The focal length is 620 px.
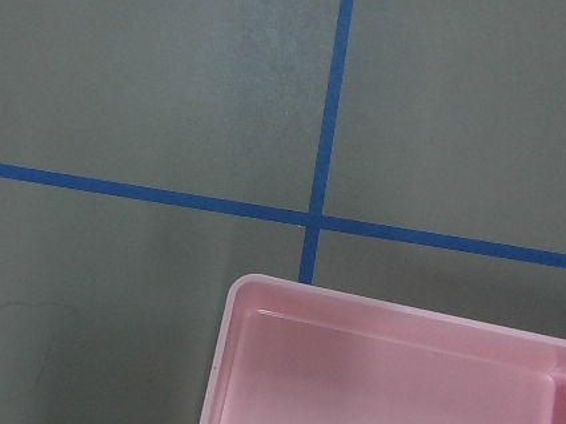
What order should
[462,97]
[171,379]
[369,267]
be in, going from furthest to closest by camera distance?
[462,97] → [369,267] → [171,379]

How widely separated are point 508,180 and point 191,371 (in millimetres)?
272

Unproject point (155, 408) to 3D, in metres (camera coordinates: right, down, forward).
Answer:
(-0.088, 0.136, 0.413)

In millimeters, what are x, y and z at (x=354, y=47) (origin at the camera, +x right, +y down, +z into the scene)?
(55, -127, 489)

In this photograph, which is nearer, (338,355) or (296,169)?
(338,355)

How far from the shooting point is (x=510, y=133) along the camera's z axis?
1.584 feet

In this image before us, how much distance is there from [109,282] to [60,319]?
0.043m

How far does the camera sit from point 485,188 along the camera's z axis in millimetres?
471

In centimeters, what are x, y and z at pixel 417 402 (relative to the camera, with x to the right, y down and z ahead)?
(9.3, 13.1, 42.5)

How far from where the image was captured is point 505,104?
19.21 inches

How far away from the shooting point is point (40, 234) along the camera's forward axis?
1.427 feet

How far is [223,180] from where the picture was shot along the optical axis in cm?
45.6

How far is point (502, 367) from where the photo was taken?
1.428ft

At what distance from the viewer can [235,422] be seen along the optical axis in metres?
0.412

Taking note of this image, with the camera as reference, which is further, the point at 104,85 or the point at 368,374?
the point at 104,85

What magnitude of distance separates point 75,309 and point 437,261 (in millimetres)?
262

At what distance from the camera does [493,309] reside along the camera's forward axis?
44.9 centimetres

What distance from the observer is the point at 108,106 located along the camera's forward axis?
1.514 ft

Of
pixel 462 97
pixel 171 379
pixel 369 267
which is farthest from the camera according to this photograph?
pixel 462 97

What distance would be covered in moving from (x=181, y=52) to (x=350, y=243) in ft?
0.639

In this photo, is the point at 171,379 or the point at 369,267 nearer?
the point at 171,379

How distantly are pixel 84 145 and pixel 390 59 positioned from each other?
0.794ft

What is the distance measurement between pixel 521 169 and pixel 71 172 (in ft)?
1.097
